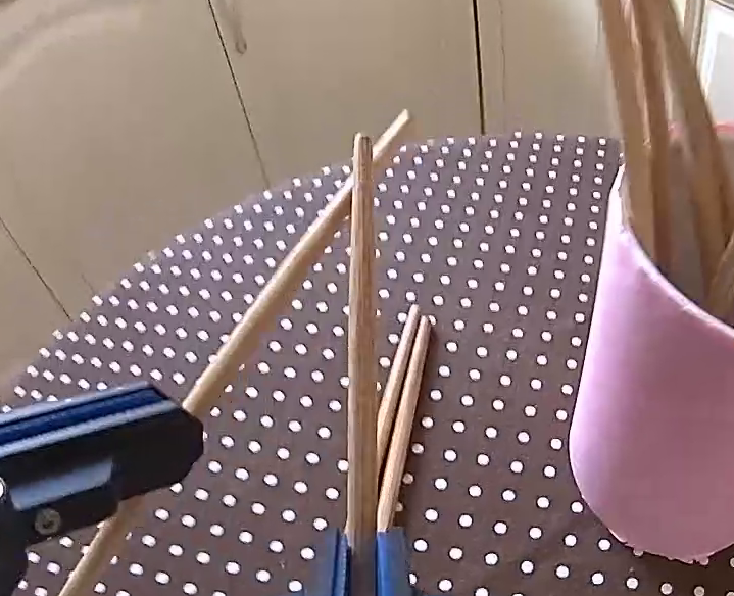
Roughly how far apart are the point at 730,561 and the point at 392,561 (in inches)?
5.52

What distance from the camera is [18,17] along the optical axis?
26.75 inches

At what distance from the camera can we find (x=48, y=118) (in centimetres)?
78.9

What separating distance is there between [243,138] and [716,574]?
0.917 m

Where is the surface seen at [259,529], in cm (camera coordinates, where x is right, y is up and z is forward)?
(-3.7, -7.9, 20.5)

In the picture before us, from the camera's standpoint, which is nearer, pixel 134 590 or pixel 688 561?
pixel 688 561

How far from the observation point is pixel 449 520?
19.7 centimetres

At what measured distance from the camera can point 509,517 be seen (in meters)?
0.195

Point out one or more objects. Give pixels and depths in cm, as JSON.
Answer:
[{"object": "pink cup", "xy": [714, 394], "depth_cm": 12.2}]

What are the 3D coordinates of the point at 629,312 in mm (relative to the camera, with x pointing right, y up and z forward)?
(60, -2, 136)

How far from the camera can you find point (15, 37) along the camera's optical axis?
2.273 feet

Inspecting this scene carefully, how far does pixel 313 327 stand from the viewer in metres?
0.265

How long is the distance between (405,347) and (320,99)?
31.84 inches

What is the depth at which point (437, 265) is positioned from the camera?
278mm

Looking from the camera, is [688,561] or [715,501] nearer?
[715,501]

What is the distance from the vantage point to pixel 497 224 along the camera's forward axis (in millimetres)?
292

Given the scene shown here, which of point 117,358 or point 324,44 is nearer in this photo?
point 117,358

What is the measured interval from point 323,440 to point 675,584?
135 millimetres
